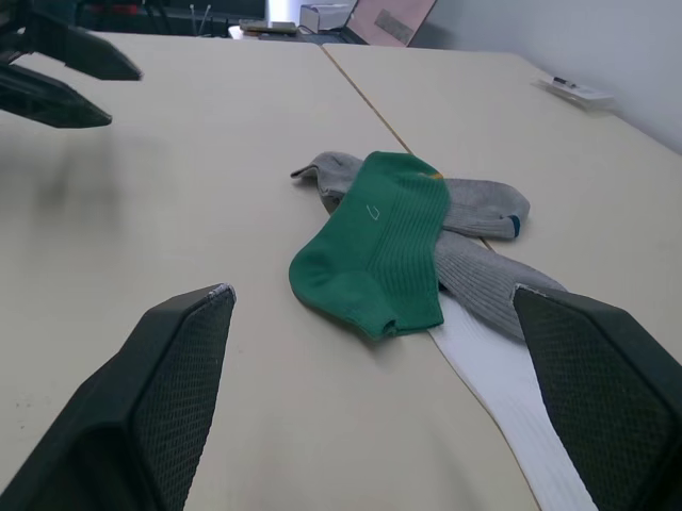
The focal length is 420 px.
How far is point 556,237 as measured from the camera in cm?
35.5

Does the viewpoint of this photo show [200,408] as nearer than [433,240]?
Yes

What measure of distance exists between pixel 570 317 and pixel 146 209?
28.6cm

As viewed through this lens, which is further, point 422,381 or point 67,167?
point 67,167

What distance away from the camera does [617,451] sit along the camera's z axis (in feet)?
0.218

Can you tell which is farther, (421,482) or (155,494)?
(421,482)

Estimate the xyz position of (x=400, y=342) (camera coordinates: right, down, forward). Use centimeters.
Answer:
(3.7, 5.1, 24.7)

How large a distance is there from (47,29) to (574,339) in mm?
343

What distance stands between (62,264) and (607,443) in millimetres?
277

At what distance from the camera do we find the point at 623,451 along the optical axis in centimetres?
6.5

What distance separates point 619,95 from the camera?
651 millimetres

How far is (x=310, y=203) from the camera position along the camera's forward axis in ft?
1.103

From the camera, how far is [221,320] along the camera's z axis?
0.094 m

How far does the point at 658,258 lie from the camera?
35.8 centimetres

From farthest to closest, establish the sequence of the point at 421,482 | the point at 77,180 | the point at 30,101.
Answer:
1. the point at 77,180
2. the point at 30,101
3. the point at 421,482

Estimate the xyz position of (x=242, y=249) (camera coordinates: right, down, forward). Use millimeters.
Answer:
(-65, -4, 284)

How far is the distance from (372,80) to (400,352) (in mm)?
449

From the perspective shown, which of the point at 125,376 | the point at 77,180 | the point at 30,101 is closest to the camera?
the point at 125,376

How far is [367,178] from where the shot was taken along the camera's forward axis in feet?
1.071

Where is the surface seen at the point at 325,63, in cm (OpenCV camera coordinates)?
(-1.7, -27.8, 59.5)

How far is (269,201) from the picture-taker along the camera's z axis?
32.7 centimetres

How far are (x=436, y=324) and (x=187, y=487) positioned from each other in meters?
0.203

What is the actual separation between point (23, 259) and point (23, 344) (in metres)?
0.064
